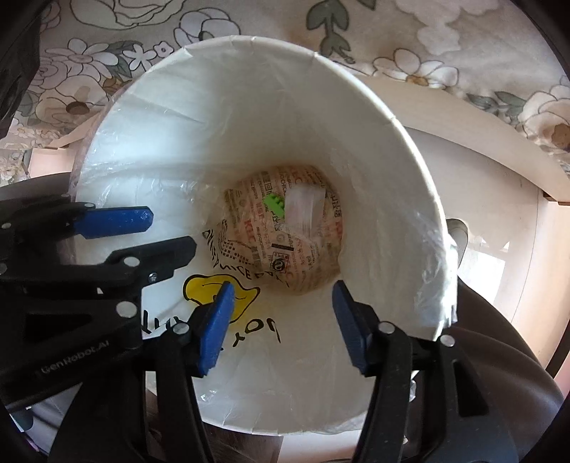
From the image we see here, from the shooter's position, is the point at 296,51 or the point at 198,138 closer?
the point at 296,51

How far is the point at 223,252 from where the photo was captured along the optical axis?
0.327m

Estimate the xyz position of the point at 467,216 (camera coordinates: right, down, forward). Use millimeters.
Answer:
(361, -34, 311)

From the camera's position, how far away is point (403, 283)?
0.101m

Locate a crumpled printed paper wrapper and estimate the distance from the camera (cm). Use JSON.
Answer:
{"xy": [257, 242], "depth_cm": 37.8}

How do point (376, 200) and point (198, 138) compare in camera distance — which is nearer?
point (376, 200)

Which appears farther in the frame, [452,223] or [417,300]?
[452,223]

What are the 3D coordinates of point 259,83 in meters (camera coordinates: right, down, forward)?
(-0.014, -0.094, 0.113)

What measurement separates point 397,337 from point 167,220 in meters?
0.231

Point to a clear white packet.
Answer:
(306, 206)

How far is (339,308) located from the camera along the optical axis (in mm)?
103

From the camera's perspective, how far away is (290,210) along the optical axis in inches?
12.72

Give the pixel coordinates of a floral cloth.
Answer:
(427, 36)

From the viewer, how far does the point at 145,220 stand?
13.1 centimetres

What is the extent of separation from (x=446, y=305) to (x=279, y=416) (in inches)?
5.02

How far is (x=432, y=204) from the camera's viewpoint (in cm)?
6.8

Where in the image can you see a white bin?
(249, 38)

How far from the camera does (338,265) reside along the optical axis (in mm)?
308

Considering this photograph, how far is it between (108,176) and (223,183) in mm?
183

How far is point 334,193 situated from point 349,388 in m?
0.273

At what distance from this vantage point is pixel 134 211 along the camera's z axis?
0.398 feet
